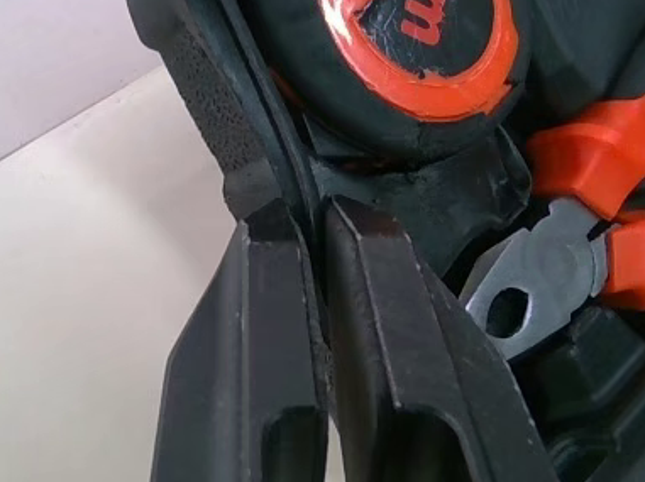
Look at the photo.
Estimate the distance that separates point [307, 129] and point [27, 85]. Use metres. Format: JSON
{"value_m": 0.169}
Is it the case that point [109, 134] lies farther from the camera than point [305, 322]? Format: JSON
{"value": true}
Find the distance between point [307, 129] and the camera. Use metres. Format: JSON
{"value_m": 0.104}
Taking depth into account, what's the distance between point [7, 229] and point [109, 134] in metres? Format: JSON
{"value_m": 0.046}
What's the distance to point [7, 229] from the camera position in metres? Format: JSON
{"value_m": 0.188}
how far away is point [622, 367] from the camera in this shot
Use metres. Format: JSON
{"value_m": 0.141}
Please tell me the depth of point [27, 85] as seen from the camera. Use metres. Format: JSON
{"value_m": 0.230}
